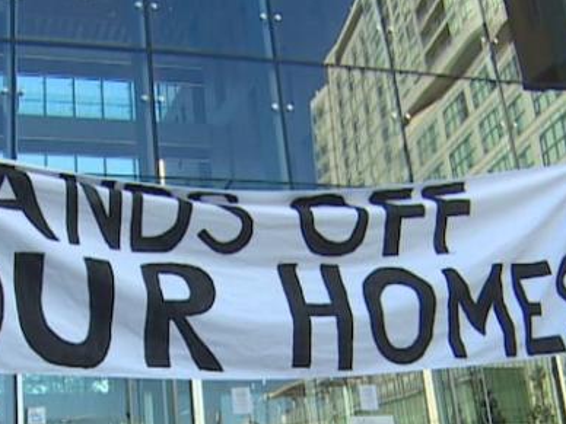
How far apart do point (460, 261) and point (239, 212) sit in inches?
47.3

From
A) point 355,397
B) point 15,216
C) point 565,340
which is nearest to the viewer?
point 15,216

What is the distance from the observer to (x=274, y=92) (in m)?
12.1

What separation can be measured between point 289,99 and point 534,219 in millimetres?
7274

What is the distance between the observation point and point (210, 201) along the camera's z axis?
4.47 metres

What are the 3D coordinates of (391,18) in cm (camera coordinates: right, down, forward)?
(148, -281, 1331)

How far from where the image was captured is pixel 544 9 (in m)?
14.6

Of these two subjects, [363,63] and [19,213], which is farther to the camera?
[363,63]

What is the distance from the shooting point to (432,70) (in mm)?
13069

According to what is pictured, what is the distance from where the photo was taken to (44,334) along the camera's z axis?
12.2ft

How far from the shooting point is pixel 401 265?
4.70 meters

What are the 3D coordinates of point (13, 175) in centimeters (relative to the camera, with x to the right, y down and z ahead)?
(-129, -18, 398)

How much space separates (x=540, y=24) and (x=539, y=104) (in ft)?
4.69

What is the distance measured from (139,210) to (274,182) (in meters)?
7.26

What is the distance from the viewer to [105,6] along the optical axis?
38.7ft

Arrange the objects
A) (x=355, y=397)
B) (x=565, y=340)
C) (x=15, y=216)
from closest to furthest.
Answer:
1. (x=15, y=216)
2. (x=565, y=340)
3. (x=355, y=397)

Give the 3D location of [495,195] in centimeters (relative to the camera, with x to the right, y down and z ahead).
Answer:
(111, -8, 505)

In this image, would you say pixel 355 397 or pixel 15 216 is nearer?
pixel 15 216

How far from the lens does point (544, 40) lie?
14334 millimetres

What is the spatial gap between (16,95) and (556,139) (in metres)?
8.11

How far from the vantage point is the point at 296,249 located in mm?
4554

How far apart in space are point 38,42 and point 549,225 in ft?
25.9

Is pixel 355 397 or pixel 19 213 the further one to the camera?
pixel 355 397
